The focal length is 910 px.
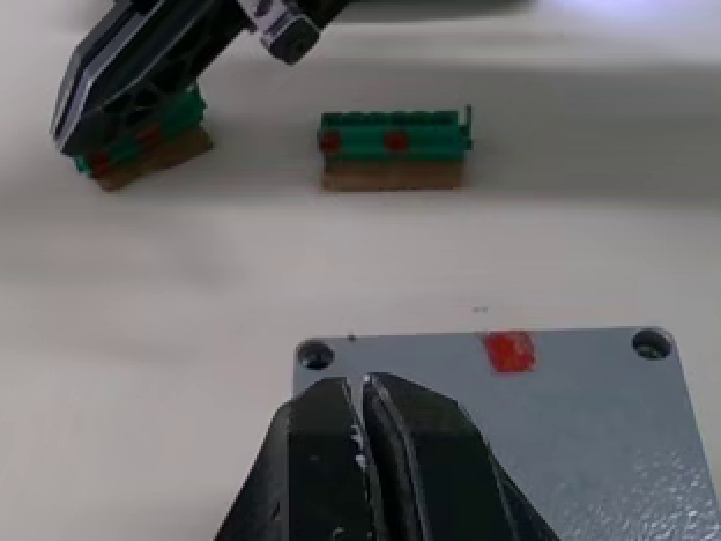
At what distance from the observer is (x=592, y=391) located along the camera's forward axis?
17.7cm

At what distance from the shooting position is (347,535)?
6.6cm

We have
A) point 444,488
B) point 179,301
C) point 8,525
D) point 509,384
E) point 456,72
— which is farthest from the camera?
point 456,72

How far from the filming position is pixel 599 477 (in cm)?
16.5

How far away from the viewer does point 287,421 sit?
79 millimetres

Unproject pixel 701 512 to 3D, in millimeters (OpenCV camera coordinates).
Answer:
(59, 42, 160)

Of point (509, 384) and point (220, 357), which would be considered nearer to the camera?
point (509, 384)

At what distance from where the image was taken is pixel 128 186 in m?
0.31

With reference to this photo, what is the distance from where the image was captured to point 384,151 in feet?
0.98

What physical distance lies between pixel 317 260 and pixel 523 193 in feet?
0.23

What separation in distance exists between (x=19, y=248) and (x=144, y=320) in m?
0.06

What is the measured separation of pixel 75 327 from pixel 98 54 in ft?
0.29

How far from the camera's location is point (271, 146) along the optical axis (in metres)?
0.32

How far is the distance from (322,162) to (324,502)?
0.25 metres

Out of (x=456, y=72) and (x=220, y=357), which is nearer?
(x=220, y=357)

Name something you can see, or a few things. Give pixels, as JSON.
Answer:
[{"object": "lid", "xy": [523, 477]}]

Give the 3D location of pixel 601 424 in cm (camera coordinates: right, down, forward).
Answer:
(4.4, 2.9, 17.2)

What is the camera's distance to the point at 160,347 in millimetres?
263
